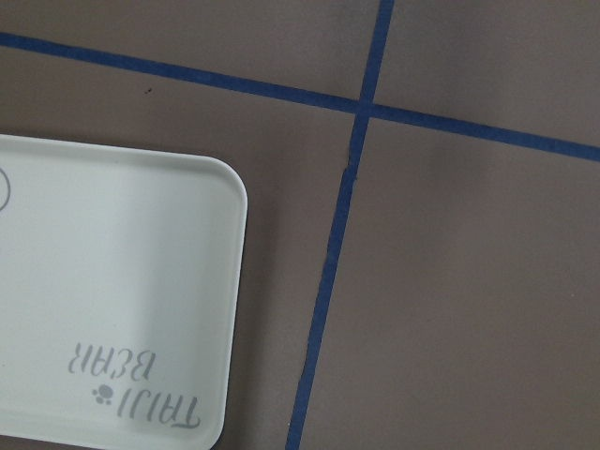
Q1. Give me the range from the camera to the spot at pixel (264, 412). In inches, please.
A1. Somewhere near 12.9in.

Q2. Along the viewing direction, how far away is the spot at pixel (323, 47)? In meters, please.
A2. Maybe 0.318m.

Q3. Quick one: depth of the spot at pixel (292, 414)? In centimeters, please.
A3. Around 32.7cm.

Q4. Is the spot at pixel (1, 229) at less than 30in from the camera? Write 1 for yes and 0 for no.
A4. 1

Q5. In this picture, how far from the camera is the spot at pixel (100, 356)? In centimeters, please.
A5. 32.9cm, roughly.

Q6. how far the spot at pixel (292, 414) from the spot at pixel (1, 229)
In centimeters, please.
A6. My estimate is 26.2cm.

